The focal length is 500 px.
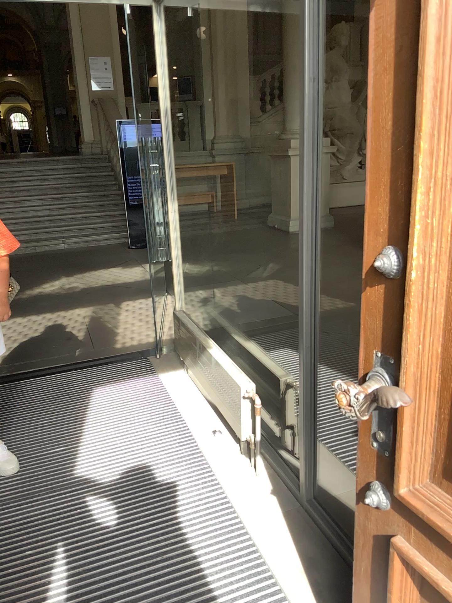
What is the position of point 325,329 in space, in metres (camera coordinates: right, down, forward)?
(0.79, 0.27, 3.94)

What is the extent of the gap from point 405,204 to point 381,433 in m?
0.49

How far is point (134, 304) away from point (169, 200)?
166cm

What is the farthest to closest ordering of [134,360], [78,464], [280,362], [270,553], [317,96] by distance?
[134,360] → [280,362] → [78,464] → [270,553] → [317,96]

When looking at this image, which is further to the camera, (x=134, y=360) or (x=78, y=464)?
(x=134, y=360)

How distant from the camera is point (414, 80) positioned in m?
0.81

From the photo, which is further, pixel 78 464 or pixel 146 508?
pixel 78 464

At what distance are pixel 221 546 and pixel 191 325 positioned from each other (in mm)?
1368

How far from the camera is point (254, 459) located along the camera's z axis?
93.0 inches

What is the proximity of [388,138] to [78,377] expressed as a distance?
9.54 feet

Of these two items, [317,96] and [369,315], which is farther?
[317,96]

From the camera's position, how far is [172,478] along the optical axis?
90.0 inches

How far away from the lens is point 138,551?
1.88 meters

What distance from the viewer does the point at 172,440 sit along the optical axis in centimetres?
258

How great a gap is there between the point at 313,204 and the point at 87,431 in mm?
1765

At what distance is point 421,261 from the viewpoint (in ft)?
2.79

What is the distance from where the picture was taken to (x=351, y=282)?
195 inches

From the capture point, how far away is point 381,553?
1.11 m

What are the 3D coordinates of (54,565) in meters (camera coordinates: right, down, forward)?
(-0.63, 0.99, 1.84)

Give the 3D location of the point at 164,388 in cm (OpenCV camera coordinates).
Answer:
(-38, 59, 314)

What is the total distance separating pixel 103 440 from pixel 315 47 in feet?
6.78

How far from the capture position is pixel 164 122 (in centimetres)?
320

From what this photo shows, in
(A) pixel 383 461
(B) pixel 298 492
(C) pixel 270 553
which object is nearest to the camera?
(A) pixel 383 461
